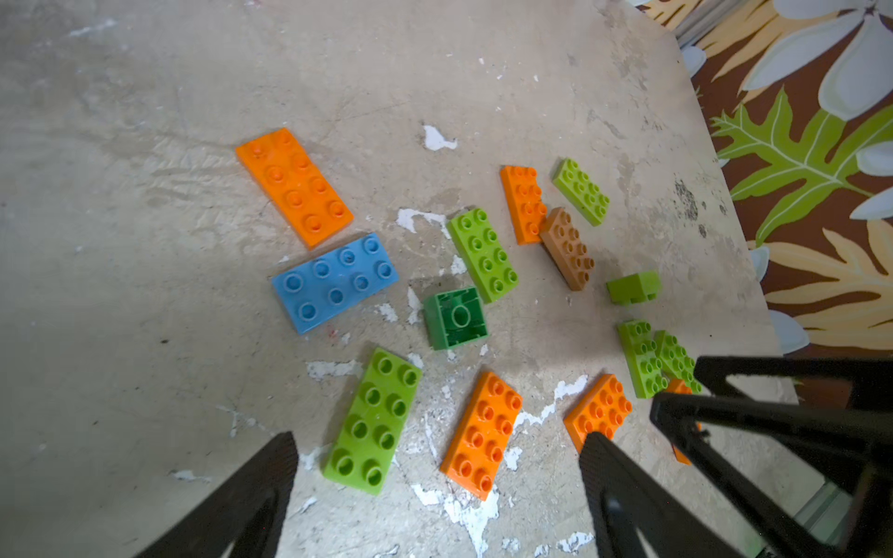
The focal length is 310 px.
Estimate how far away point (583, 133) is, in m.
0.35
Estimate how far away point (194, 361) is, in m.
0.15
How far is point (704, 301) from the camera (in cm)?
38.6
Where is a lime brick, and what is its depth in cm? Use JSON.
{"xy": [372, 420], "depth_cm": 16.6}
